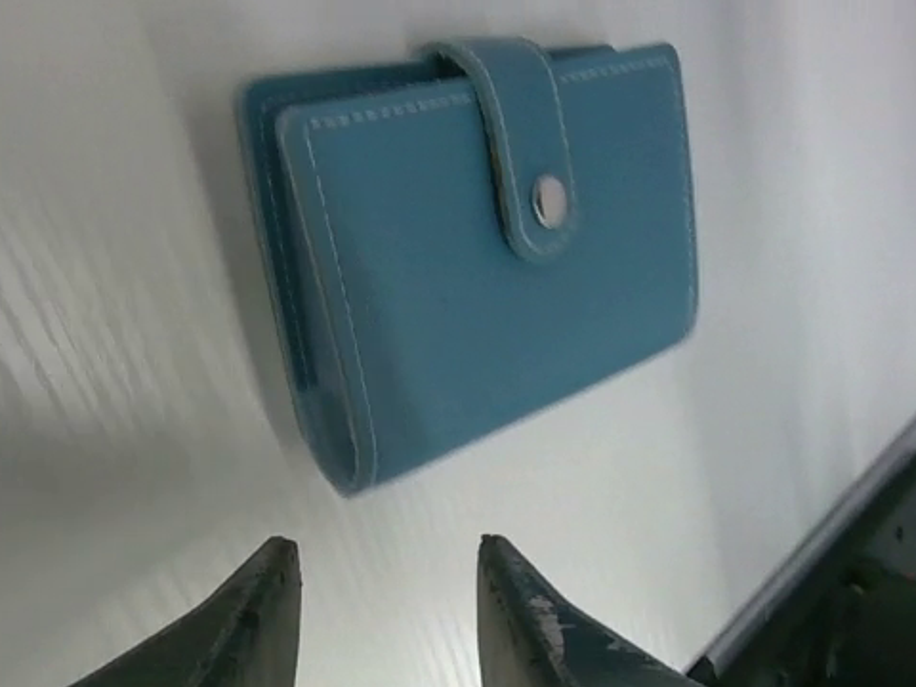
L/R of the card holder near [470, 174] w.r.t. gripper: right
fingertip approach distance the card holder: 0.058 m
